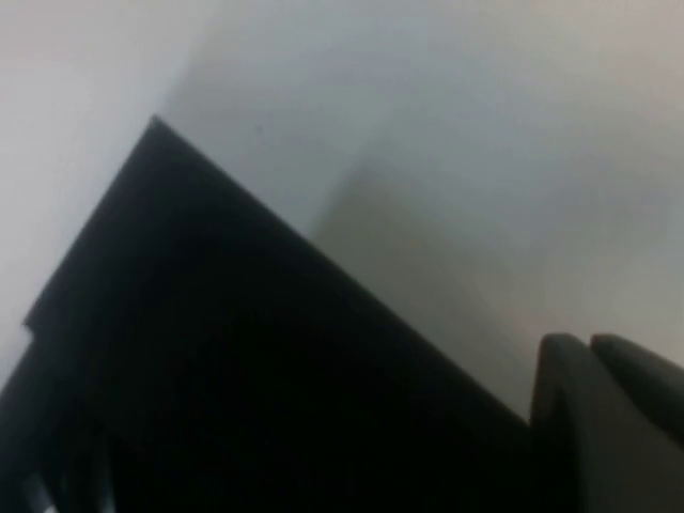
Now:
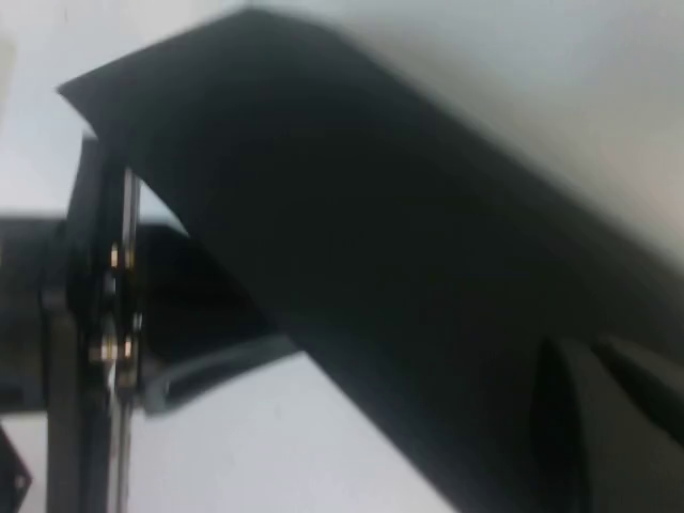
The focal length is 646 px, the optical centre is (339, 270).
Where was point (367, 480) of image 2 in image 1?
out of view
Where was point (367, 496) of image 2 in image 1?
out of view
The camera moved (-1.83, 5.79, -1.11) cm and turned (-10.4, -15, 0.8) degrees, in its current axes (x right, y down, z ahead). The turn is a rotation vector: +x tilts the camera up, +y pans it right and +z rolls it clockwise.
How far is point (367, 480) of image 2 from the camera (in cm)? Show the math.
Match in image 1: out of view, so can't triangulate
Depth: about 25.2 cm
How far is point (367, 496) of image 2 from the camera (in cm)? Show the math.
Match in image 1: out of view, so can't triangulate
Depth: about 25.3 cm
